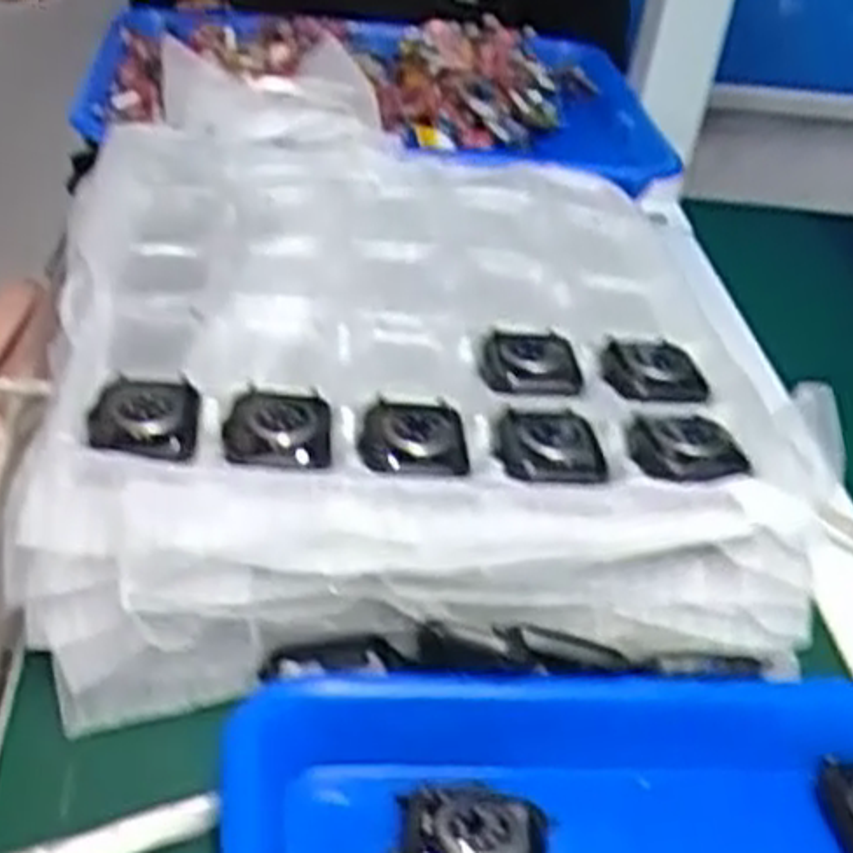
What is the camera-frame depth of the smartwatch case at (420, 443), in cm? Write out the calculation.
Opposite edges: (357, 436), (465, 442)
Actual span across the line of sight ≈ 3.9 cm
Apparent span = √((465 − 357)² + (442 − 436)²) = 108 px
Focal length ≈ 1290 px
Distance = focal length × actual span / apparent span = 1290 × 3.9 / 108 = 46.6 cm
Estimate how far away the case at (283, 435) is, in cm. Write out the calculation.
Opposite edges: (222, 430), (330, 430)
Actual span across the line of sight ≈ 3.9 cm
Apparent span = 330 − 222 = 108 px
Distance = focal length × actual span / apparent span = 1290 × 3.9 / 108 = 46.6 cm
